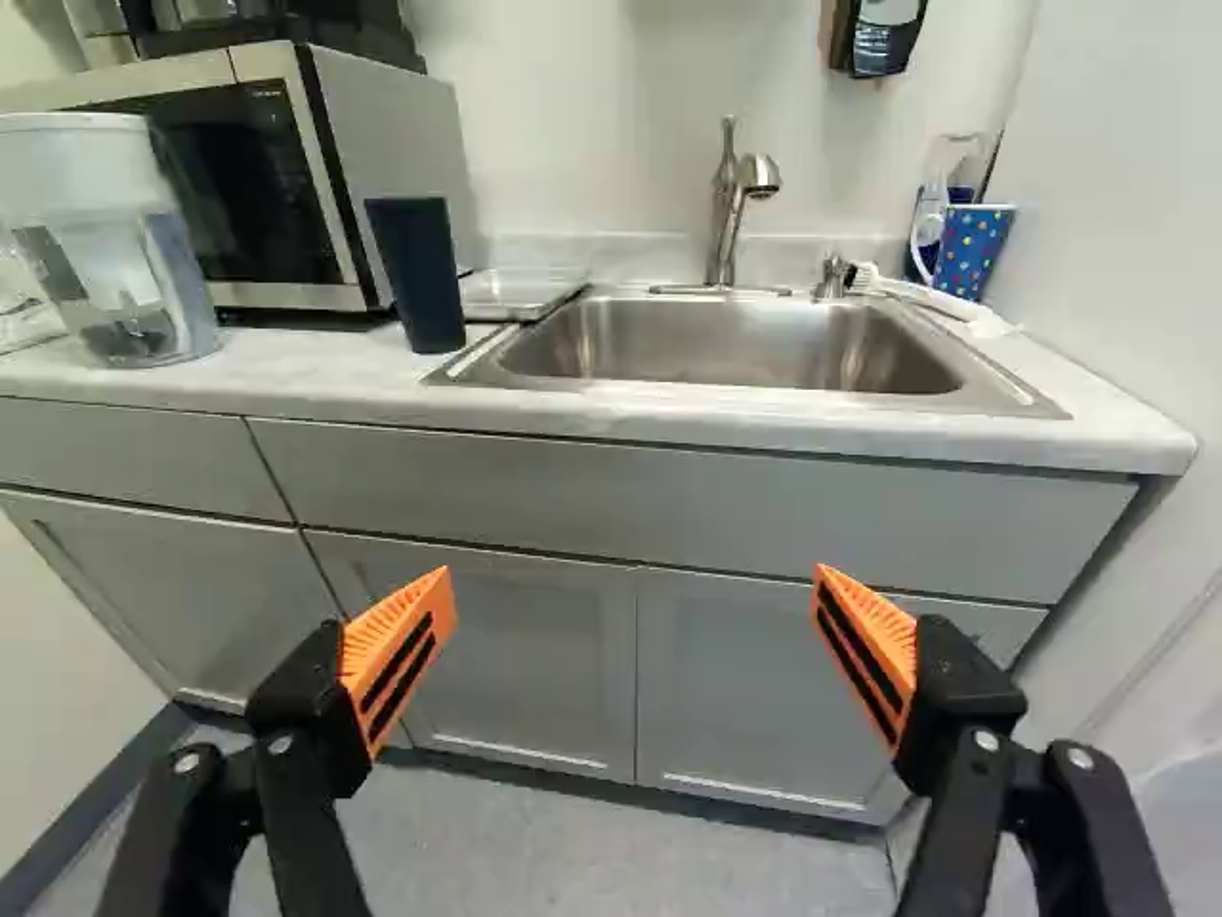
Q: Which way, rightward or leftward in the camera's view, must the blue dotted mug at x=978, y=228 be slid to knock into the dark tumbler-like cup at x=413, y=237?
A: leftward
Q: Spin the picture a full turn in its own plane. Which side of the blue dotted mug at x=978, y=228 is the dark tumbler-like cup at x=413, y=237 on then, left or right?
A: left
